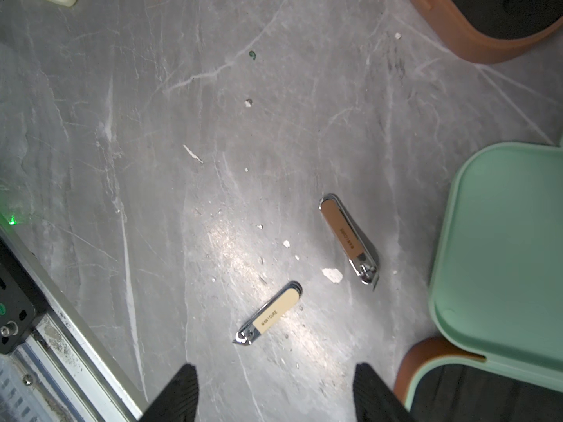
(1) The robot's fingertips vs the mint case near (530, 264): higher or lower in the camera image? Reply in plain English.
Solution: In the camera image, the robot's fingertips appear lower than the mint case near (530, 264).
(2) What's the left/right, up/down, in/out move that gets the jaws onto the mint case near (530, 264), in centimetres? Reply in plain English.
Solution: Relative to the jaws and in their own frame, the mint case near (530, 264) is 15.1cm right, 0.6cm up and 6.4cm forward.
